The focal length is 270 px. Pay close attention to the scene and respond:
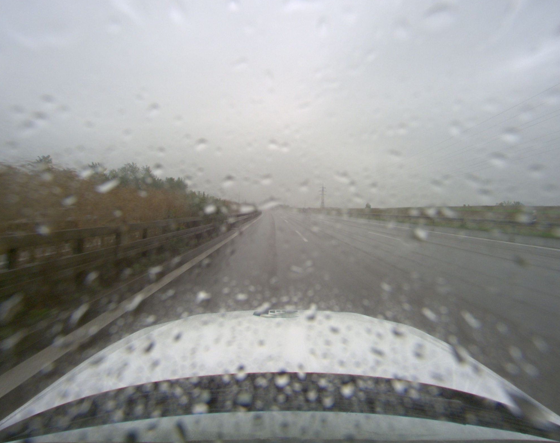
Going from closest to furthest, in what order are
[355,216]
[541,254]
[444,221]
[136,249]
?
[136,249] < [541,254] < [444,221] < [355,216]

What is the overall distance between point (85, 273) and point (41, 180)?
240cm

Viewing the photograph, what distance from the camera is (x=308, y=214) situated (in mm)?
58482

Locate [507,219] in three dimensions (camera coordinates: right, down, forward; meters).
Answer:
(13.63, -0.14, 16.86)

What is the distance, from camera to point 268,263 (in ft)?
24.9

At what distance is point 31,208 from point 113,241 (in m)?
3.70

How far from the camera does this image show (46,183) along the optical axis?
4778mm

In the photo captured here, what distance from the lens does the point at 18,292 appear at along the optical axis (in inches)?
136

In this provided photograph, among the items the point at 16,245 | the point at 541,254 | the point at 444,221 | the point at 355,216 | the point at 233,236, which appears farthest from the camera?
the point at 355,216

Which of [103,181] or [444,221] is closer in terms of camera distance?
[103,181]

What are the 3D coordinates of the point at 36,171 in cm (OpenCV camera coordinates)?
(-492, -99, 529)

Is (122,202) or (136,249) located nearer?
(136,249)

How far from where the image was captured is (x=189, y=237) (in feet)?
33.0

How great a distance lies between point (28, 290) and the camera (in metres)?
3.52

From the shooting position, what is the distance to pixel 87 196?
5913mm

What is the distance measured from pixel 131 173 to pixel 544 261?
66010 millimetres

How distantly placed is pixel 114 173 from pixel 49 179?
54155mm

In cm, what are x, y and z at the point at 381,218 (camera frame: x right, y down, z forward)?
(1293, -45, 3559)

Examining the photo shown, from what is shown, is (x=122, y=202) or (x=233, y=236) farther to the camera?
(x=233, y=236)

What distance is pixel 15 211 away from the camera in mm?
4910

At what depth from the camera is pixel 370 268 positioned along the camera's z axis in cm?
698

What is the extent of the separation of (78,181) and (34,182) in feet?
4.04

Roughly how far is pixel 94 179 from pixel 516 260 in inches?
449
